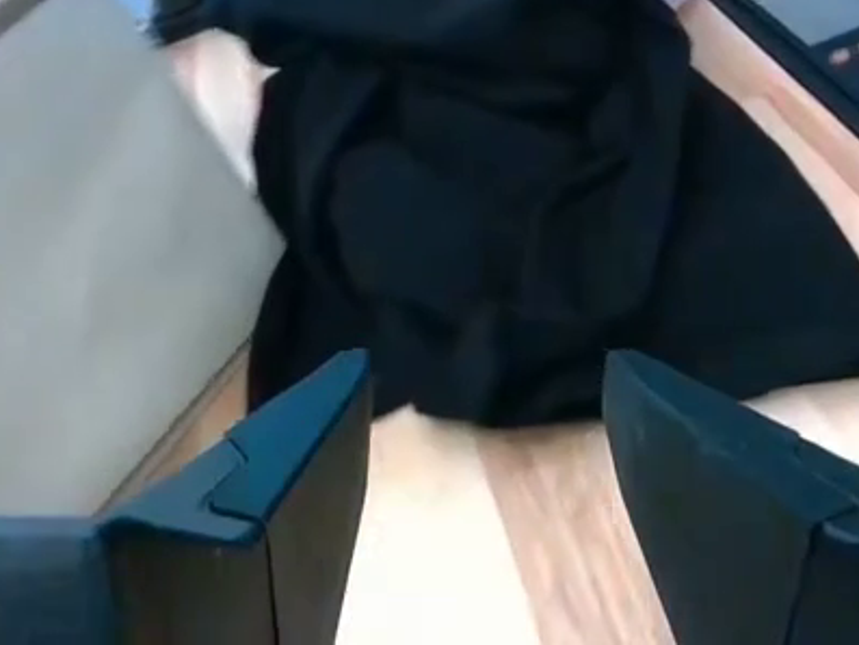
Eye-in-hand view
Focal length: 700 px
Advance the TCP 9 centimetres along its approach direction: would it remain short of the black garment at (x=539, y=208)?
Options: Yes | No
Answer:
Yes
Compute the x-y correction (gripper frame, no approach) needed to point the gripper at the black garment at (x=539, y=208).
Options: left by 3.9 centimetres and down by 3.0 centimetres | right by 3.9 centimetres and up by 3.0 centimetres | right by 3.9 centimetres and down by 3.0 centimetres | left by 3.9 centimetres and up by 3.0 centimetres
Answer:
right by 3.9 centimetres and down by 3.0 centimetres
